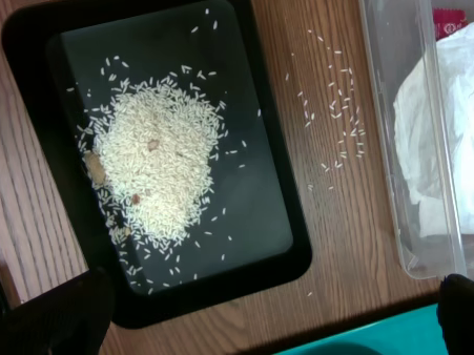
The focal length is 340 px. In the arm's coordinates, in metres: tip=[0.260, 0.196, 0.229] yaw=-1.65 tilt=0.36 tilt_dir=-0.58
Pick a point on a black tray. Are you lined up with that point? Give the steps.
Black tray: pixel (132, 22)
Where the gripper would land: (232, 168)
Gap right in the picture ~ -0.084 m
Gap up in the picture ~ 0.129 m
Picture right, in the arm's axes = (cos(yaw), sin(yaw)) = (cos(-1.65), sin(-1.65)) = (-0.079, -0.997)
Picture up, in the arm's axes = (-sin(yaw), cos(yaw)) = (0.997, -0.079)
Move = gap right * picture right + gap up * picture up = -0.084 * (-0.079, -0.997) + 0.129 * (0.997, -0.079) = (0.135, 0.074) m
Goal = tip + move = (0.260, 0.196) + (0.135, 0.074) = (0.395, 0.270) m
Distance to move = sqrt(0.135**2 + 0.074**2) = 0.154 m
Lined up (within 0.02 m)? 0.154 >= 0.02, so no
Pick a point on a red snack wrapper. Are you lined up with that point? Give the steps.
Red snack wrapper: pixel (450, 20)
Where the gripper would land: (232, 168)
Gap right in the picture ~ 0.185 m
Gap up in the picture ~ 0.132 m
Picture right, in the arm's axes = (cos(yaw), sin(yaw)) = (cos(-1.65), sin(-1.65)) = (-0.079, -0.997)
Picture up, in the arm's axes = (-sin(yaw), cos(yaw)) = (0.997, -0.079)
Move = gap right * picture right + gap up * picture up = 0.185 * (-0.079, -0.997) + 0.132 * (0.997, -0.079) = (0.117, -0.195) m
Goal = tip + move = (0.260, 0.196) + (0.117, -0.195) = (0.377, 0.001) m
Distance to move = sqrt(0.117**2 + (-0.195)**2) = 0.227 m
Lined up (within 0.02 m)? 0.227 >= 0.02, so no
